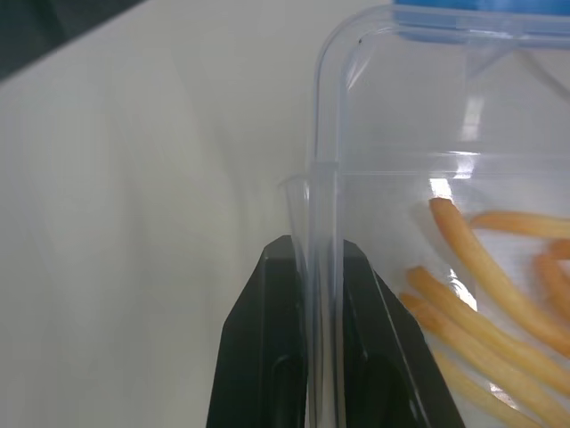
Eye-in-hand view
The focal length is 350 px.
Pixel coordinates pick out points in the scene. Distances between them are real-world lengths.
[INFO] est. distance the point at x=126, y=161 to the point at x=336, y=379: 5.3 inches
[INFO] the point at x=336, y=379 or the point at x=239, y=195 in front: the point at x=336, y=379
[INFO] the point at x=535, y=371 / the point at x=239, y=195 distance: 5.2 inches
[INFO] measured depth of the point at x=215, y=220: 6.1 inches
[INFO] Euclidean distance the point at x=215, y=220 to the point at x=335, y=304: 3.6 inches
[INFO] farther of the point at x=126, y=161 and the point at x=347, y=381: the point at x=126, y=161
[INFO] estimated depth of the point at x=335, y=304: 2.8 inches
